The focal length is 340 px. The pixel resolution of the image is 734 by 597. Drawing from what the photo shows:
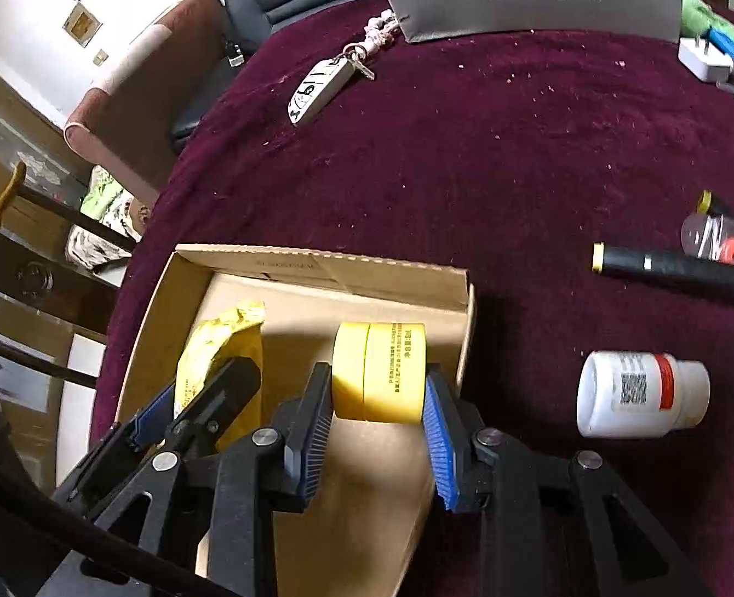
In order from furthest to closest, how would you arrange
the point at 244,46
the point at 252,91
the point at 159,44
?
the point at 244,46
the point at 159,44
the point at 252,91

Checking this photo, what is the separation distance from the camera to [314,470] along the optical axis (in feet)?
0.258

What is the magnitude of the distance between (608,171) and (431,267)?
0.428 ft

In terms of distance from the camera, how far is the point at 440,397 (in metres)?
0.096

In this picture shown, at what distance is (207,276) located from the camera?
9.17 inches

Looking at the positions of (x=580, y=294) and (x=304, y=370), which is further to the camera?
(x=304, y=370)

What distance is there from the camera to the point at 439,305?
0.506 ft

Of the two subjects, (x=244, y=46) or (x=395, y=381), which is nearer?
(x=395, y=381)

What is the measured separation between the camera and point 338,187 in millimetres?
218

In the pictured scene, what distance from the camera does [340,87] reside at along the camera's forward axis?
10.32 inches

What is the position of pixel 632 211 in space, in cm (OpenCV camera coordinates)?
(14.1, -4.5, 13.4)

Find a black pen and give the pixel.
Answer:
(704, 275)

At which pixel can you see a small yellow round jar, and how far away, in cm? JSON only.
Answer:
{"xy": [381, 368], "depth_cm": 11.2}

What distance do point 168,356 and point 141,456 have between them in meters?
0.091

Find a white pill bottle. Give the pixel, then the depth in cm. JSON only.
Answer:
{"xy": [638, 396], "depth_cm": 8.6}

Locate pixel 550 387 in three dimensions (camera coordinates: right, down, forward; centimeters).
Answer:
(7.9, 3.9, 12.8)

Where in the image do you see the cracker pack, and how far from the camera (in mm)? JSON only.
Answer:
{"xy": [217, 346], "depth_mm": 141}

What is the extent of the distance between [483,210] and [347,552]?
0.191 m

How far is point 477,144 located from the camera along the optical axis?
0.187m

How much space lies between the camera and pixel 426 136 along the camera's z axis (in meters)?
0.205

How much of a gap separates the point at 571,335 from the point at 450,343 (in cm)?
5.7
